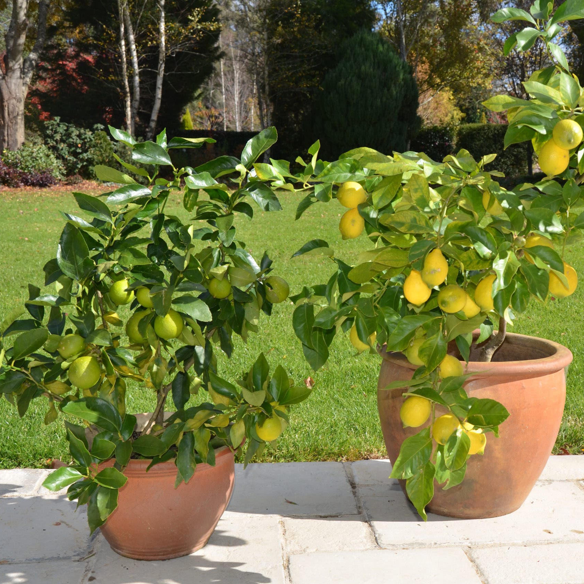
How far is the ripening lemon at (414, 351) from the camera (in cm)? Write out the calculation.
Opposite edges: (417, 337), (417, 365)
Physical span ≈ 7.5 cm
Span in the image = 365 − 337 = 28 px
Focal length ≈ 680 px
Depth = focal length × physical span / span in the image = 680 × 7.5 / 28 = 182.1 cm
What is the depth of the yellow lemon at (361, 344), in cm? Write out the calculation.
Opposite edges: (355, 324), (355, 348)
Physical span ≈ 7.1 cm
Span in the image = 348 − 324 = 24 px
Depth = focal length × physical span / span in the image = 680 × 7.1 / 24 = 201.2 cm
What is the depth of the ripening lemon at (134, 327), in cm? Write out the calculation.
Opposite edges: (141, 310), (137, 344)
Physical span ≈ 10.3 cm
Span in the image = √((141 − 137)² + (344 − 310)²) = 34 px
Depth = focal length × physical span / span in the image = 680 × 10.3 / 34 = 206.0 cm
